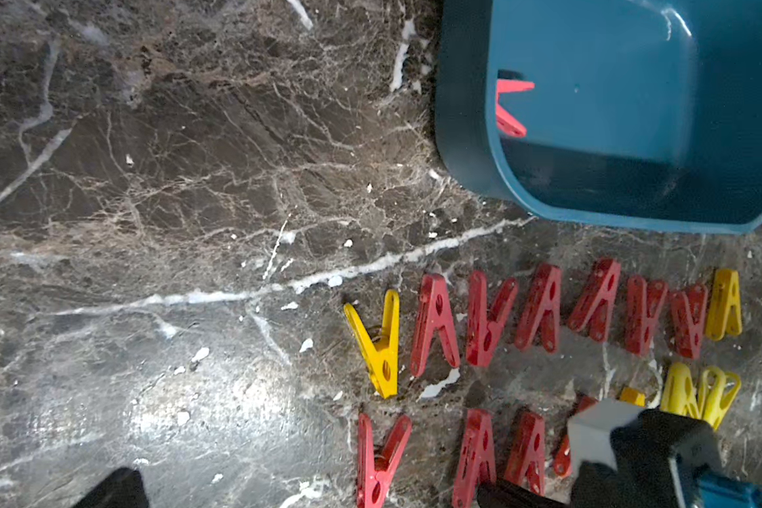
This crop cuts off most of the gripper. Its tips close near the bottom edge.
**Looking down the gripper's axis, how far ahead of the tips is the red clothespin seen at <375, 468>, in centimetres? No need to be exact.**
11

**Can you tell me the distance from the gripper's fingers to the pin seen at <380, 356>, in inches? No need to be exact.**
6

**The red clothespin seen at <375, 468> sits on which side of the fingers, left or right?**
right

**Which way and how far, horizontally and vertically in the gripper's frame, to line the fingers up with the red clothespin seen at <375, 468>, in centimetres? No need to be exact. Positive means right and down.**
(1, 14)

